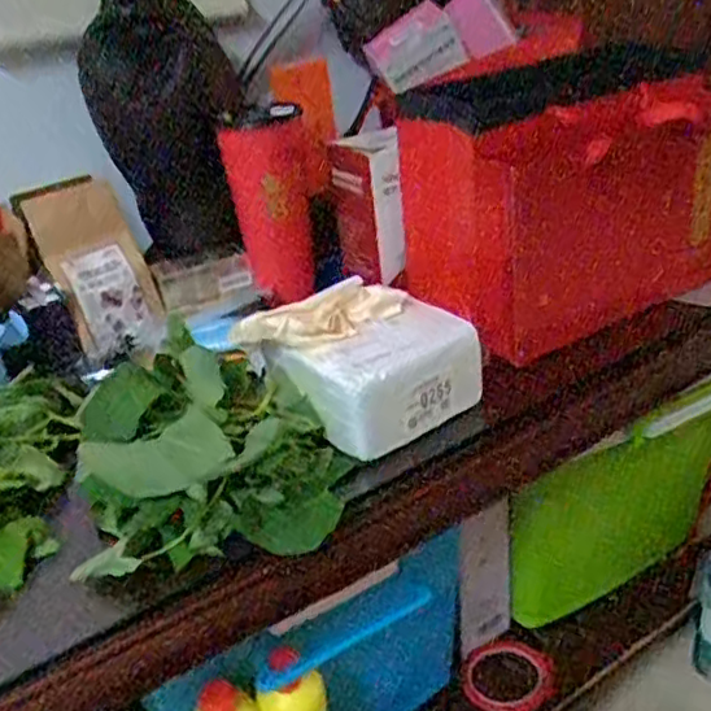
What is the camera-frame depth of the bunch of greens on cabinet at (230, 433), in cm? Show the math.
Opposite edges: (77, 463), (355, 463)
True size across the view ~ 22.2 cm
Apparent size = 355 - 77 = 278 px
Focal length ~ 740 px
Depth = focal length * true size / apparent size = 740 * 22.2 / 278 = 59.1 cm
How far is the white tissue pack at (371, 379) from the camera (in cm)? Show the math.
Opposite edges: (232, 334), (481, 396)
True size across the view ~ 23.0 cm
Apparent size = sqrt((481 - 232)**2 + (396 - 334)**2) = 257 px
Depth = focal length * true size / apparent size = 740 * 23.0 / 257 = 66.2 cm
